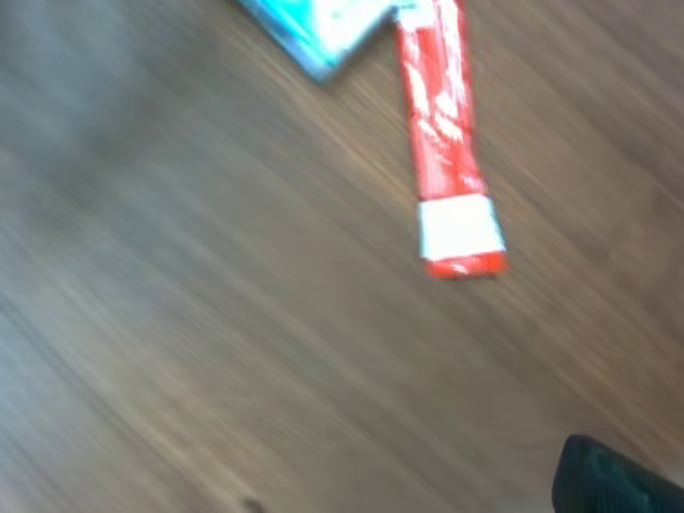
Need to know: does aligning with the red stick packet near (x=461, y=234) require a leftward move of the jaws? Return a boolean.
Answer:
False
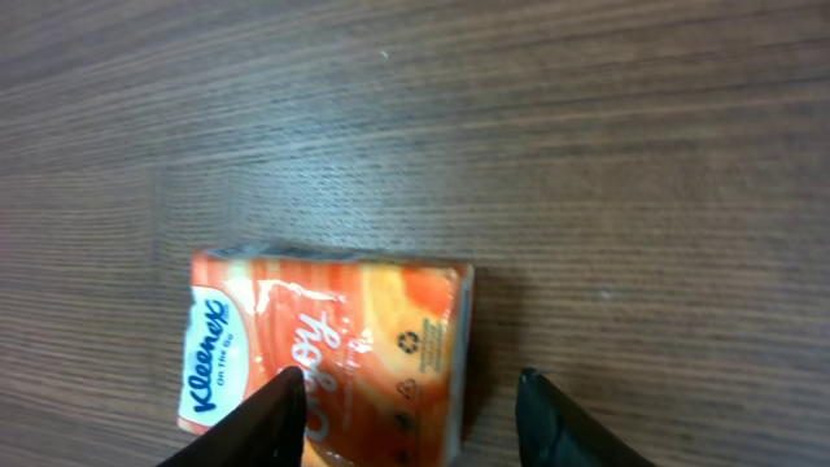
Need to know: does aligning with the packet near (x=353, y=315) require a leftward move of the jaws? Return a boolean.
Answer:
True
